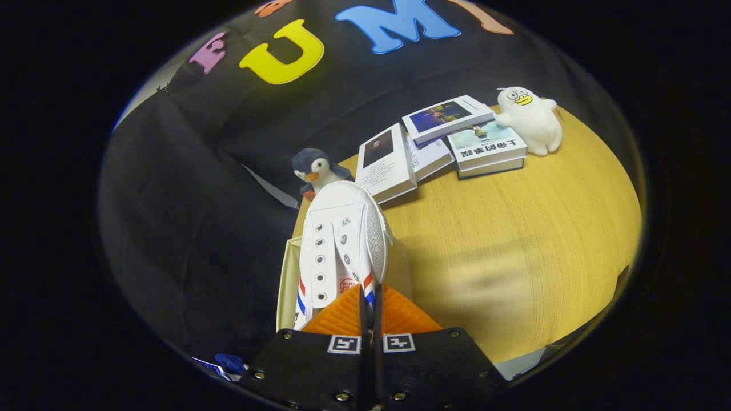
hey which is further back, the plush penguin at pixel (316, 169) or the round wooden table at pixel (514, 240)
The plush penguin

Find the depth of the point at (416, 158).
45.2 centimetres

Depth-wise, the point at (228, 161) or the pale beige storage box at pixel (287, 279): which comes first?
The pale beige storage box at pixel (287, 279)

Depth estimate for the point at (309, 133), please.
74.0 centimetres

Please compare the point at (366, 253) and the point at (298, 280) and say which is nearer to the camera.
The point at (366, 253)

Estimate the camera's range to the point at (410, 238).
41.0 centimetres

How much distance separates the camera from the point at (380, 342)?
6.8 centimetres

